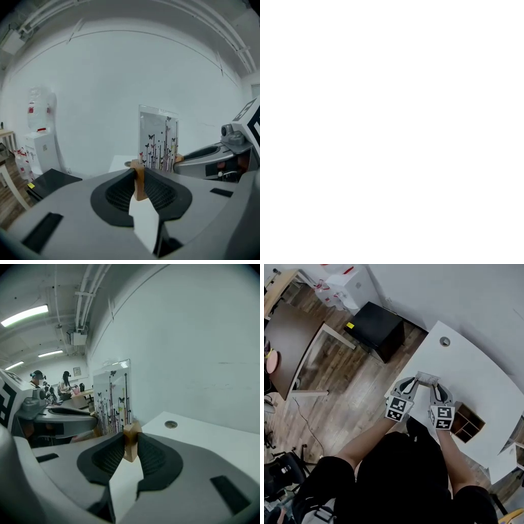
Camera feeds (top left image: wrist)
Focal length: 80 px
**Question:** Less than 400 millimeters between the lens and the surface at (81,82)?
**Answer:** No

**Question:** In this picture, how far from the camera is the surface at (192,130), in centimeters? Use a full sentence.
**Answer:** The surface at (192,130) has a depth from the camera of 73.1 centimeters.

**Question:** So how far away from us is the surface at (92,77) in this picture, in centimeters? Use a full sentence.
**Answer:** The surface at (92,77) appears at a camera distance of 64.6 centimeters.

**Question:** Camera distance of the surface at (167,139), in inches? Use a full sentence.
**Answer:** Seen from the camera, the surface at (167,139) lies at a depth of 4.6 inches.

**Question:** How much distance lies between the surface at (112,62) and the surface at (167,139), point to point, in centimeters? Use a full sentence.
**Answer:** The straight-line distance between the surface at (112,62) and the surface at (167,139) is 89.2 centimeters.

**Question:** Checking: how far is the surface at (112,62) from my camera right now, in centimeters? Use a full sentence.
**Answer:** The distance between the lens and the surface at (112,62) is 62.0 centimeters.

